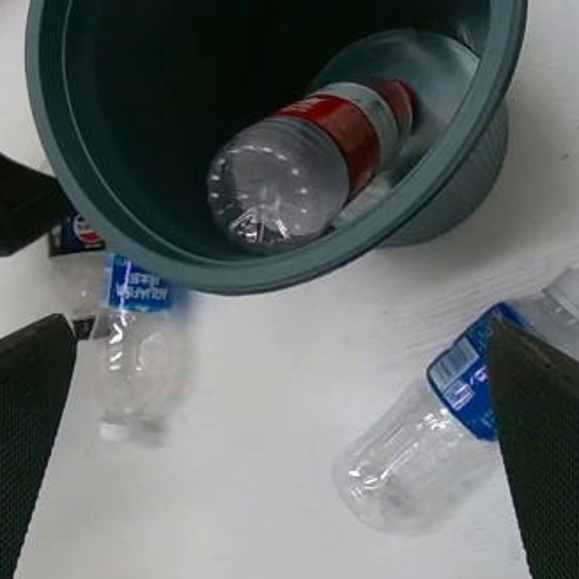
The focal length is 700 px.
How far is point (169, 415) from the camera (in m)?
0.580
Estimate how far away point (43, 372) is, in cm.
13.3
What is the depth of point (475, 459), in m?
0.481
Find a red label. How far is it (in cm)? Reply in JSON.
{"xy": [339, 117], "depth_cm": 33.4}
